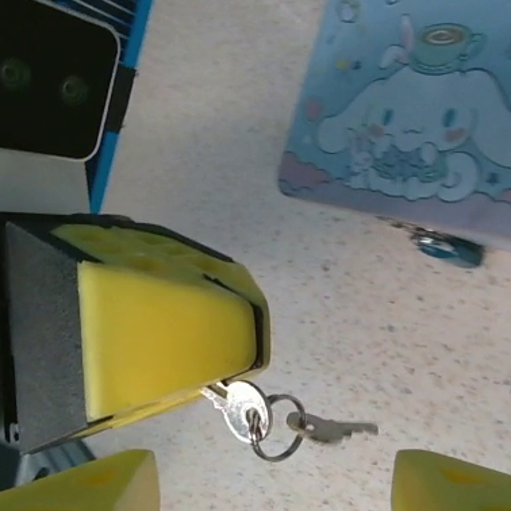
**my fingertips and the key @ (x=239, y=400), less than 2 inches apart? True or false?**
True

